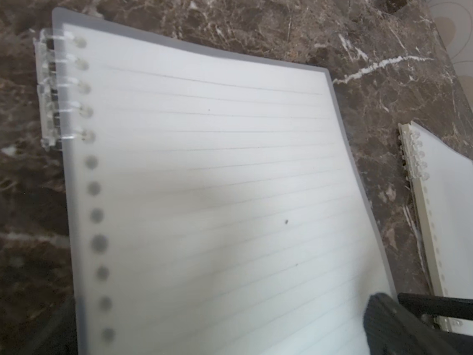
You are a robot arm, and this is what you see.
[INFO] the smaller notebook located at (456, 212) left-right offset (millimeters): 223 to the right
[INFO] depth at the smaller notebook located at (456, 212) (millimeters): 269
